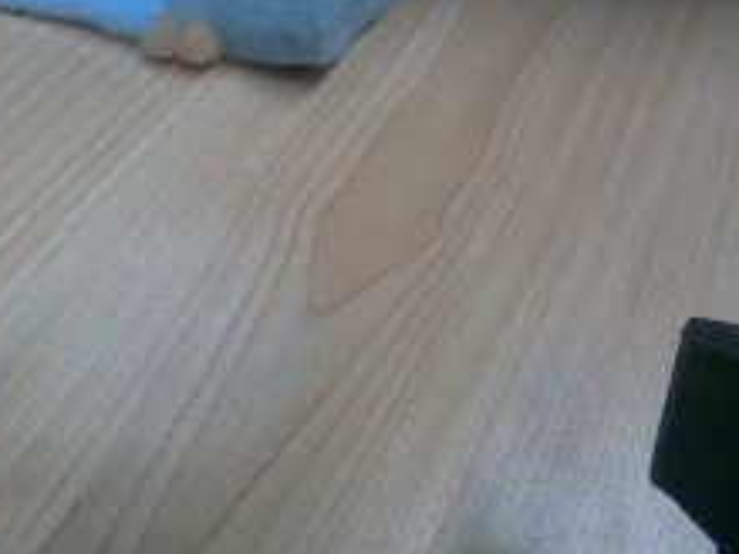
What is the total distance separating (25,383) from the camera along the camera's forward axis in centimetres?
11.7

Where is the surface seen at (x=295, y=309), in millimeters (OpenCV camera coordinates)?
(-14, 6, 137)

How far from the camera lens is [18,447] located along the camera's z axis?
0.110 metres

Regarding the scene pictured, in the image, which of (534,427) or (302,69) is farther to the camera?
(302,69)

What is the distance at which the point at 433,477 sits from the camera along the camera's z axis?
0.121m

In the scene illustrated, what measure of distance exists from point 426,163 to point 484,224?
0.066 ft

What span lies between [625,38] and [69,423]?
6.88 inches

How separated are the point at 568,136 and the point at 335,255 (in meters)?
0.068

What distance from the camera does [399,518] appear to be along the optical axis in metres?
0.115

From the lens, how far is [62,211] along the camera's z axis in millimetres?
142

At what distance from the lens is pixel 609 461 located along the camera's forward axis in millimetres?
129

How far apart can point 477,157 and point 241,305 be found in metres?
0.068

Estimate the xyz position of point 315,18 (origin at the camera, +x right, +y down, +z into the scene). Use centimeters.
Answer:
(-1.3, -5.8, 16.8)

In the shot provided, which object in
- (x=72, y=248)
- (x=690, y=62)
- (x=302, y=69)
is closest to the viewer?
(x=72, y=248)

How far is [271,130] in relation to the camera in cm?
16.8

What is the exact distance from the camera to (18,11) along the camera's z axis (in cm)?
18.2

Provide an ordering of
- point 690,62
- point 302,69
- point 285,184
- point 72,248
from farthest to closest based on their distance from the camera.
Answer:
point 690,62, point 302,69, point 285,184, point 72,248

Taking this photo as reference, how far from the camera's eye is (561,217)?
16.5 centimetres

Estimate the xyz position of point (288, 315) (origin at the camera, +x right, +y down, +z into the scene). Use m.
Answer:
(-0.015, 0.007, 0.136)

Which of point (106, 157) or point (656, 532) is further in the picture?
point (106, 157)

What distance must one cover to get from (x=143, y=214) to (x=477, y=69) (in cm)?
9.5

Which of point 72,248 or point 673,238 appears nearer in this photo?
point 72,248

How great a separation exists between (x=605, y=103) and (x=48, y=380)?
14.6 centimetres
